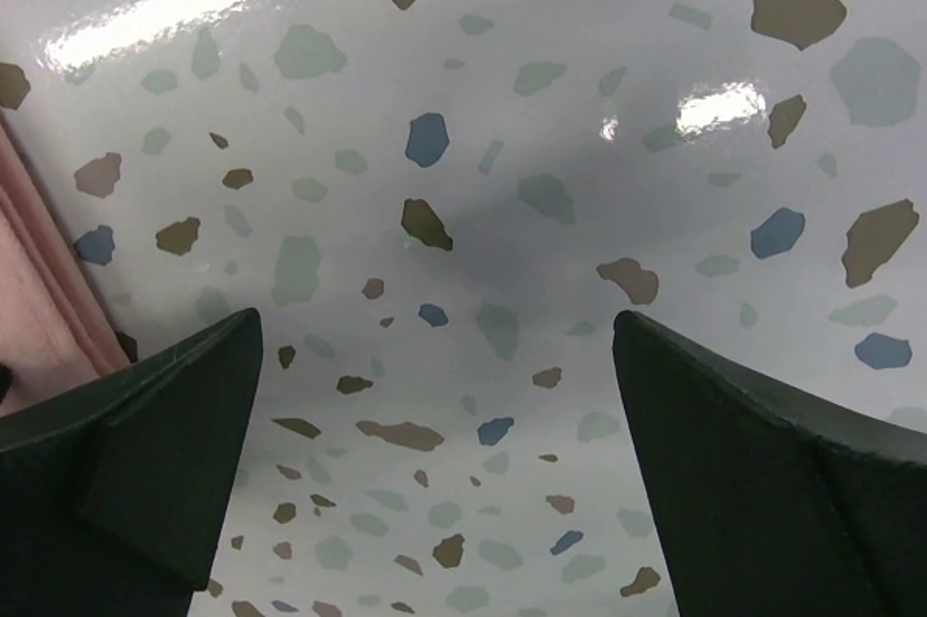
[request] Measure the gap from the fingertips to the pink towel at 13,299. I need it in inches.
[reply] Around 5.8 in, I'd say.
